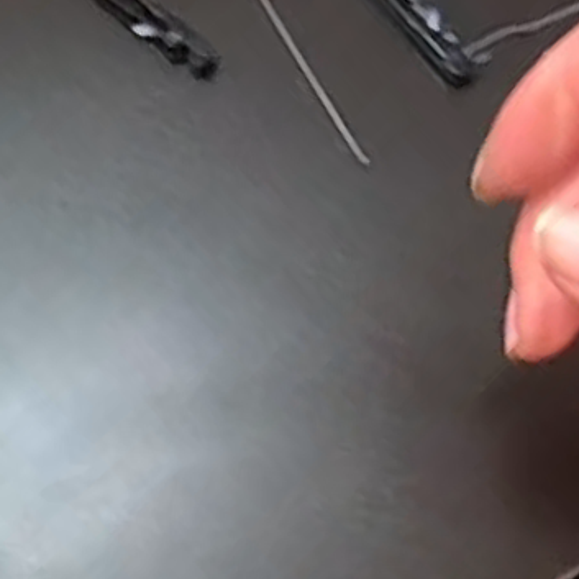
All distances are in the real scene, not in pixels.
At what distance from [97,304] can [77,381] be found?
2.2 centimetres

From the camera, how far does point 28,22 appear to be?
0.32m

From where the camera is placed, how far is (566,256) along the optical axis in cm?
18.7

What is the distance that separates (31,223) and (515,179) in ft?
0.47

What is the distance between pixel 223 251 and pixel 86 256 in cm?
3.8

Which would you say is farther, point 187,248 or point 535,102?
point 187,248

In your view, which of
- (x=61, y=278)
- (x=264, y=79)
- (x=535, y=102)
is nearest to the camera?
(x=535, y=102)

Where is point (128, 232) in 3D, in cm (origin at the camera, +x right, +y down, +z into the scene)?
(-4.5, -1.6, 29.5)

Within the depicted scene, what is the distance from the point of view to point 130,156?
0.998 feet

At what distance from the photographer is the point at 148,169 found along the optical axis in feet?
0.99

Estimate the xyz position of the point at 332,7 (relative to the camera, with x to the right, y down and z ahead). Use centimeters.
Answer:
(1.3, -8.8, 32.9)

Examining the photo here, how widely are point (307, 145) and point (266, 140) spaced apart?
12 mm

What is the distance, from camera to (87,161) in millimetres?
303

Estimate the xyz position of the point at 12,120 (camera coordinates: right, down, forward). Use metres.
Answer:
(-0.081, -0.049, 0.306)

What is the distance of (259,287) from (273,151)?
1.65 inches

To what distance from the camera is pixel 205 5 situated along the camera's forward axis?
32.7 centimetres

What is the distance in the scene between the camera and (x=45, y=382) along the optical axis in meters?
0.28

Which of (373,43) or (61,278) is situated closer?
(61,278)

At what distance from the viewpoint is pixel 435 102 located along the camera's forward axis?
318 mm

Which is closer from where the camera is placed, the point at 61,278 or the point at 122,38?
the point at 61,278

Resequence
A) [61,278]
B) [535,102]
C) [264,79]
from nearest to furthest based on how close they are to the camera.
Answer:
[535,102], [61,278], [264,79]

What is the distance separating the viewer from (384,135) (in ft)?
1.03

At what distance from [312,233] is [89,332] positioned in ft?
0.22
